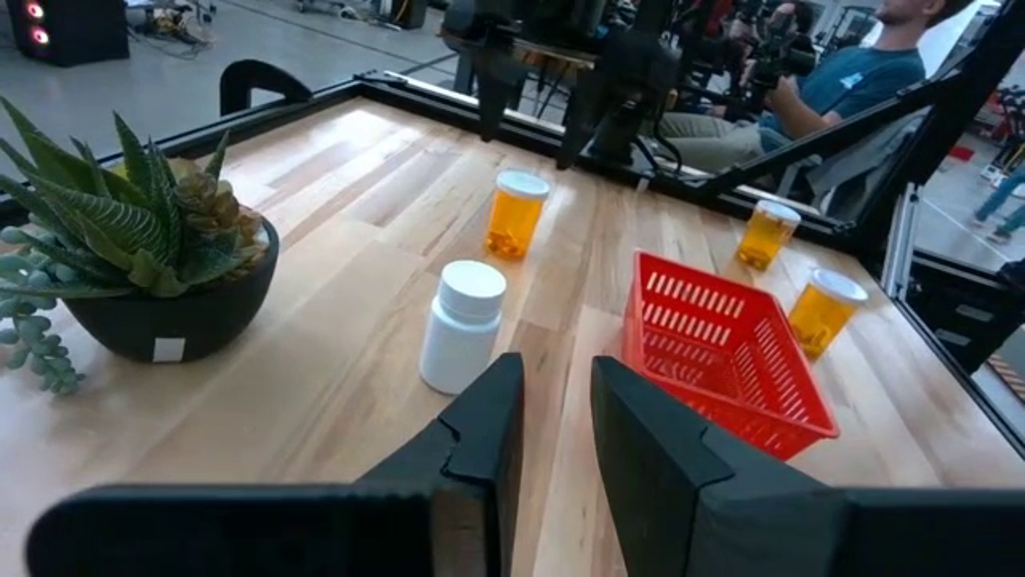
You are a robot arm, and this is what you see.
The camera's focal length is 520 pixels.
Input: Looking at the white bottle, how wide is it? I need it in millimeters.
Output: 38 millimeters
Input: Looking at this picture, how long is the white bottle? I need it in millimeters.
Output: 78 millimeters
